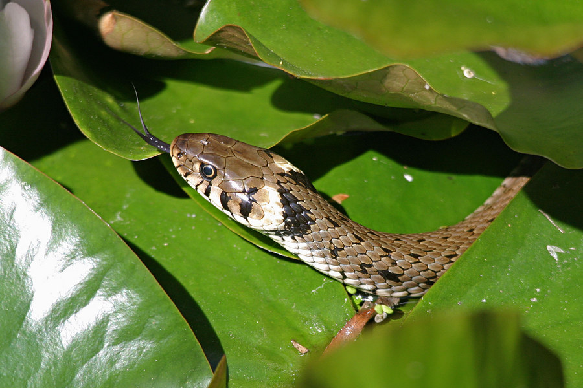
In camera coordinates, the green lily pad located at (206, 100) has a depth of 16cm.
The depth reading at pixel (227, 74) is 16cm.
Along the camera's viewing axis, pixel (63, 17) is 16cm out.
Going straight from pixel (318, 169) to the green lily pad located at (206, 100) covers 3cm.
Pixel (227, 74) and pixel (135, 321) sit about 7cm from each other.
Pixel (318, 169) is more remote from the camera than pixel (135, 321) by 4cm.
